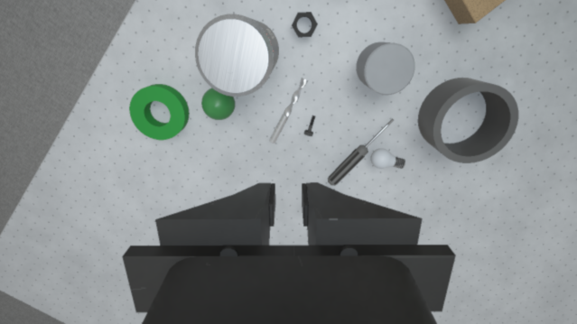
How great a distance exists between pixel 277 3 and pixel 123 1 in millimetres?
1093

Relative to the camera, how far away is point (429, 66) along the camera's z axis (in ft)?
1.228

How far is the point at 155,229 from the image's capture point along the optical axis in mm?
469

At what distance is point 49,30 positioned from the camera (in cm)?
120.0

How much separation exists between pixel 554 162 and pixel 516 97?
116 millimetres

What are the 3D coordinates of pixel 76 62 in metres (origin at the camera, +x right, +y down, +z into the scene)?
(-0.852, -0.398, 1.245)

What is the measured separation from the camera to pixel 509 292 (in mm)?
507

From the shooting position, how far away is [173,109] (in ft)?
1.244

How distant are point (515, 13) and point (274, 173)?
0.341 metres

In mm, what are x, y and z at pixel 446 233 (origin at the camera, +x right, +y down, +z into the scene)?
(236, 107, 465)

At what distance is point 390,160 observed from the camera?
1.300ft

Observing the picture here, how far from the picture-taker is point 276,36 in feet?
1.194

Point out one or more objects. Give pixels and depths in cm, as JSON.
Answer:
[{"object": "screwdriver", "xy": [352, 160], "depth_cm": 40.6}, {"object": "ball", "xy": [218, 105], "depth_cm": 35.6}, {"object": "bolt", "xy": [310, 127], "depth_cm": 39.7}, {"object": "cylinder", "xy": [386, 67], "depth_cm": 32.8}, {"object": "nut", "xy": [311, 18], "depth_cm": 34.4}, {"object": "can", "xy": [236, 54], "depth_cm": 25.6}]

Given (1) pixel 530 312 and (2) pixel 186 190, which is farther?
(1) pixel 530 312

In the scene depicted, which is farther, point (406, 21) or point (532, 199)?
point (532, 199)

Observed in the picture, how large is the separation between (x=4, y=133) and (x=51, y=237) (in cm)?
127.4

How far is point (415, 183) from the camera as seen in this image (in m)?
0.434

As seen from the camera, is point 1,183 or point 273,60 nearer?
point 273,60
